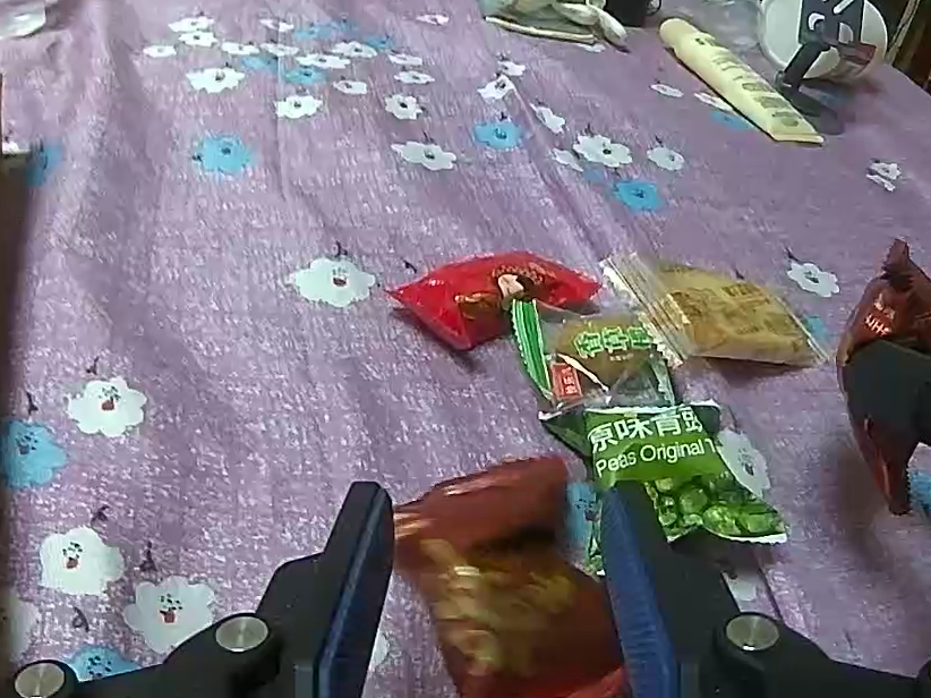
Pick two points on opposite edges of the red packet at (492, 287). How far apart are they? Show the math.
True size ≈ 2.4 cm
Endpoints: (481, 256), (508, 327)
Size in the image = √((508 − 481)² + (327 − 256)²) = 76 px
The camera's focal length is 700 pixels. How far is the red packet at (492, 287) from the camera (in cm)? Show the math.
Depth = focal length × true size ÷ size in the image = 700 × 2.4 ÷ 76 = 22.1 cm
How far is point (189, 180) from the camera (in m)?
0.249
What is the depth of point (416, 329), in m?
0.218
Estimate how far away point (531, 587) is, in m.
0.137
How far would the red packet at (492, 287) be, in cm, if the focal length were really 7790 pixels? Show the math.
Depth = focal length × true size ÷ size in the image = 7790 × 2.4 ÷ 76 = 246.0 cm
